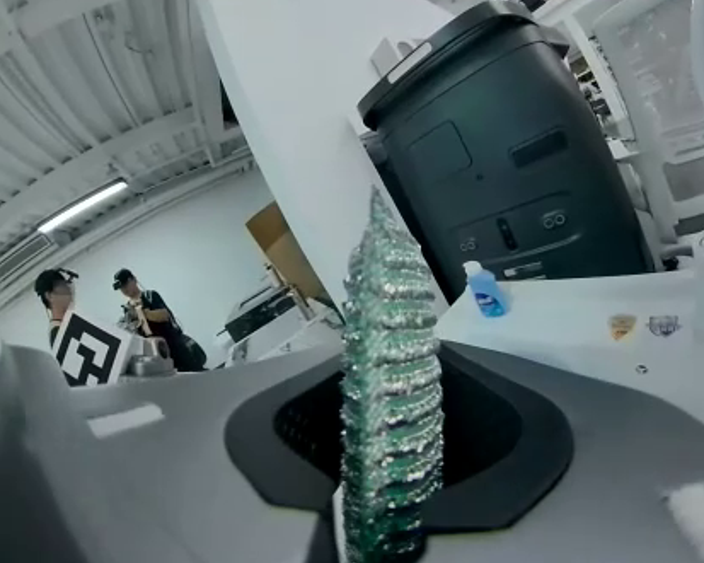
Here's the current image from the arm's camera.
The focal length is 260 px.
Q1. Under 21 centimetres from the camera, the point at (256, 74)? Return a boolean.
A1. false

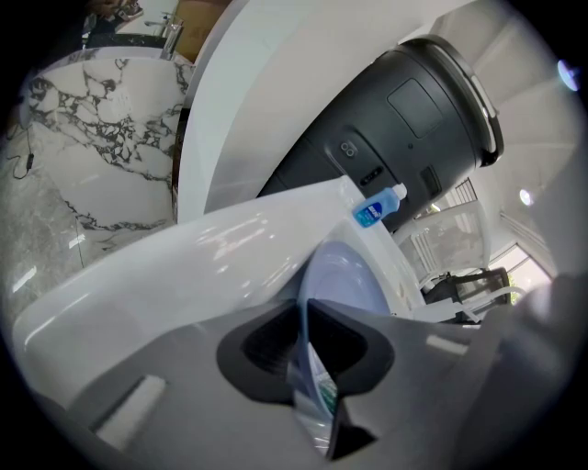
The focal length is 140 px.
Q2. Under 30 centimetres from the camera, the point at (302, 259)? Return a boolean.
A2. true

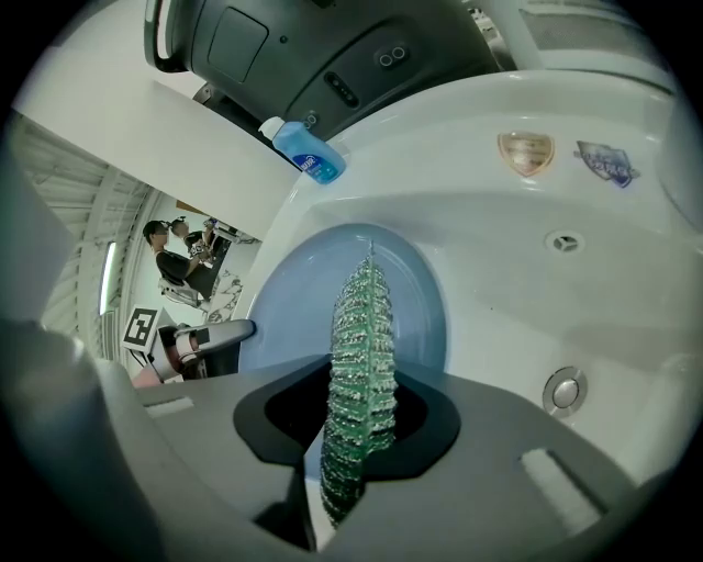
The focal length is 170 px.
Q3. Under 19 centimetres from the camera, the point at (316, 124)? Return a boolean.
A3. false

